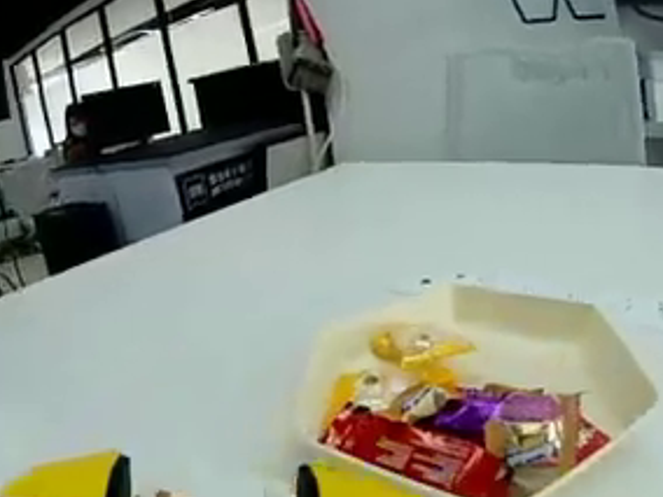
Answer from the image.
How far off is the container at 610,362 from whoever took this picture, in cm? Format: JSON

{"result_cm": 25.8}

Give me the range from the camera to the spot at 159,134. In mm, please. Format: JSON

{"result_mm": 2930}

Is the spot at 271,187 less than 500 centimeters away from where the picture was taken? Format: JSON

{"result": true}

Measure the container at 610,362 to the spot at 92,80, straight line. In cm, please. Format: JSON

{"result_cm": 526.3}

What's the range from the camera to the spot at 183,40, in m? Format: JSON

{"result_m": 3.747}

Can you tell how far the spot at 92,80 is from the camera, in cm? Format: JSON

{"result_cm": 445.3}

